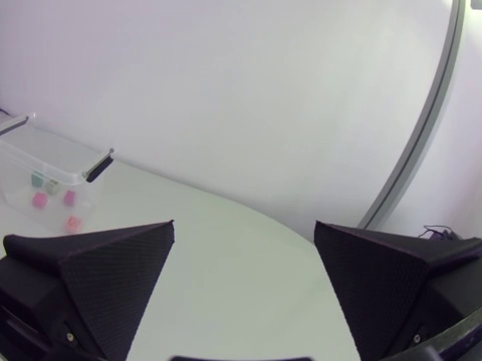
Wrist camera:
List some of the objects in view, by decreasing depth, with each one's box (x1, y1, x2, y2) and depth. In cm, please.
- pink cube: [63, 191, 75, 207], 44.2 cm
- pink cube: [65, 216, 82, 234], 36.1 cm

